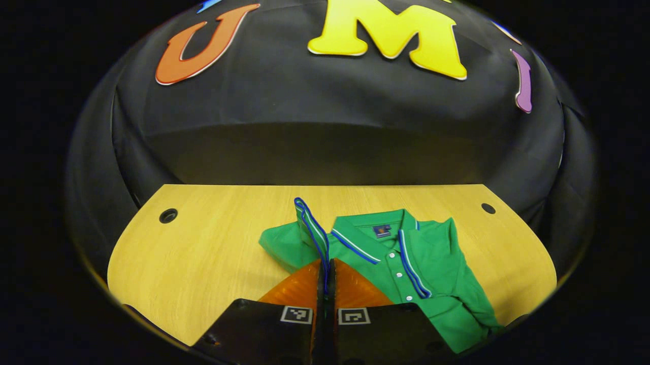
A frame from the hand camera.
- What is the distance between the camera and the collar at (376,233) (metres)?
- Around 0.228 metres
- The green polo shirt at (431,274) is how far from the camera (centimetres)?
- Around 15.5 centimetres
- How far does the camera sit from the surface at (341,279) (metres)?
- Around 0.094 metres
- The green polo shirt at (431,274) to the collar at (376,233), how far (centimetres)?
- Around 11.6 centimetres
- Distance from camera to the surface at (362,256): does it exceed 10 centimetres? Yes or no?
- Yes
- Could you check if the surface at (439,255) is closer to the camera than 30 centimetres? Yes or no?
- Yes
